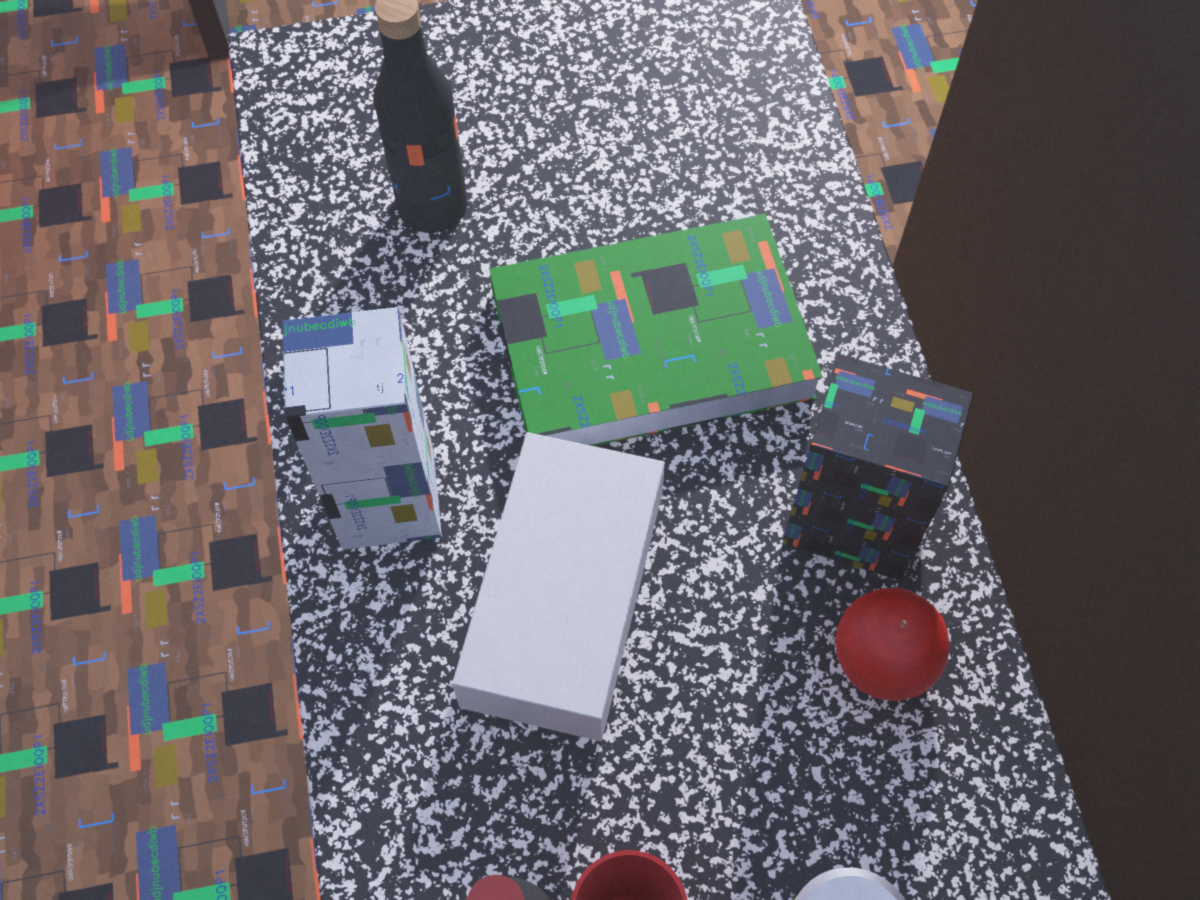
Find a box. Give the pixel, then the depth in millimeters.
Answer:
[877, 466], 914 millimeters

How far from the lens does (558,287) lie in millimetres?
1127

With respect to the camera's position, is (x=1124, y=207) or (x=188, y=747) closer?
(x=1124, y=207)

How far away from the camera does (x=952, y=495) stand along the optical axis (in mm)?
1085

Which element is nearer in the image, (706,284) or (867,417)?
(867,417)

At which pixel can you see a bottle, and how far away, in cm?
[417, 124], 107.0 cm

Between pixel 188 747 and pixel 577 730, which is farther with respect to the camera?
pixel 188 747

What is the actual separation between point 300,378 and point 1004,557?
1.043 m

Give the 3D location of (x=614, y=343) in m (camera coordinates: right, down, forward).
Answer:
(0.011, -0.082, 1.104)

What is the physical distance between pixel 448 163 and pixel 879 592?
0.471 meters

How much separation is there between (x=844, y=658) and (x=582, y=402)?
27.3cm

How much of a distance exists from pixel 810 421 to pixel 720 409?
0.237ft

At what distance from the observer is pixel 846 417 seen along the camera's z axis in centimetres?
92.8

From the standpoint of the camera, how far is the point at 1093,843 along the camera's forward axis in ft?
5.123

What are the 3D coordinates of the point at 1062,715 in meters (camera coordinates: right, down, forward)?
(0.512, 0.294, 1.585)

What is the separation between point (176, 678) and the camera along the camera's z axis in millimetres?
1929

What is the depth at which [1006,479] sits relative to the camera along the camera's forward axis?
1627 mm

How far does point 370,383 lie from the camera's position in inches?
34.90

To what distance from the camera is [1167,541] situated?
1.264 m
